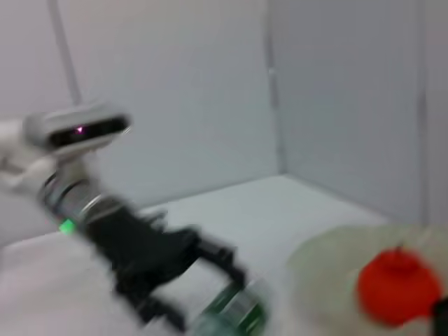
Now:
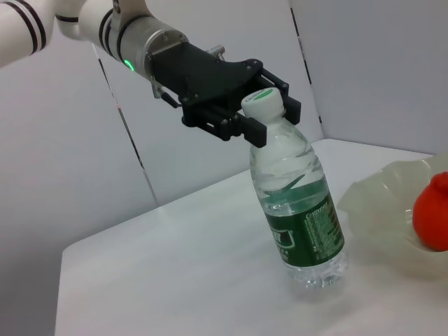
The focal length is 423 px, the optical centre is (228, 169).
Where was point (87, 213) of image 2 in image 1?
[32, 214]
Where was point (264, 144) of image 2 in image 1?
moved
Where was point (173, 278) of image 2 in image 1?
[114, 307]
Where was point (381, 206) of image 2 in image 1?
[329, 267]
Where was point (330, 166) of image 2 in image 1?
[286, 206]
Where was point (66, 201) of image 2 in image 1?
[12, 200]
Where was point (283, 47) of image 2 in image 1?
[258, 80]
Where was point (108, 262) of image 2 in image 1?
[48, 274]
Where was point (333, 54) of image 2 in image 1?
[305, 98]
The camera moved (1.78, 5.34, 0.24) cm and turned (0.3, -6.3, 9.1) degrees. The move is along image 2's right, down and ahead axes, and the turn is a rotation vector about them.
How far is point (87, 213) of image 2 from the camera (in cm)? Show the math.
Same point in image 1: (32, 214)
Lens distortion: small
Without the rotation = (32, 214) rotated by (-0.3, 6.3, -9.1) degrees = (95, 240)
Shift in y = 240 - 213 = 27 px
Pixels from centre = 240 - 169 = 71 px
Depth = (focal length · move down - pixels from centre · move ahead) / shift = (423 · 5.34 - 71 · 0.24) / 27 = (2258.82 - 17.04) / 27 = 2241.78 / 27 = 83.0 cm
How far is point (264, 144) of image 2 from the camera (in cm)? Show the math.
Same point in image 1: it moved, so can't triangulate
Depth ≈ 34.6 cm
